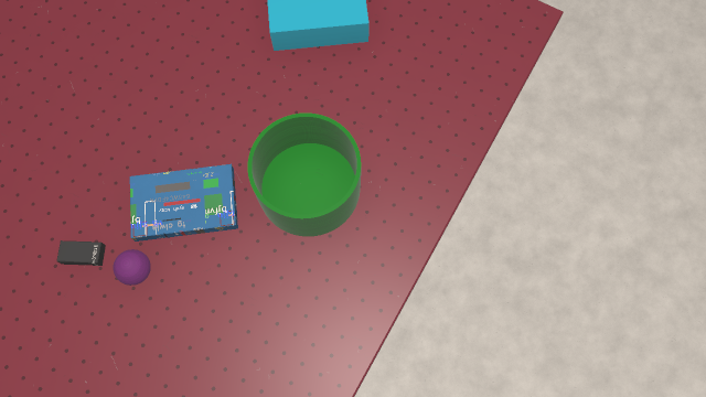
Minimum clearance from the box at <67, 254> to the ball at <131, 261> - 2.4 centimeters
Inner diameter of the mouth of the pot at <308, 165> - 12.2 centimeters
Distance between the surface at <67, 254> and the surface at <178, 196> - 14.7 centimeters
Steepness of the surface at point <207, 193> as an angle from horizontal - 0 degrees
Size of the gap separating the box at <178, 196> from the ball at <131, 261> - 1.6 centimeters
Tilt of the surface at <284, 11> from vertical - 90 degrees
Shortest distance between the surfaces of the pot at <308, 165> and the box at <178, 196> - 2.8 centimeters
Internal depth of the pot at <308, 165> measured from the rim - 7.7 centimeters
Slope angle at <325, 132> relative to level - 90 degrees
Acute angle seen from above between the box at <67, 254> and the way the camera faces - 86 degrees
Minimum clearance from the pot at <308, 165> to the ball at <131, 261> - 14.8 centimeters
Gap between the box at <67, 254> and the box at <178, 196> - 3.7 centimeters
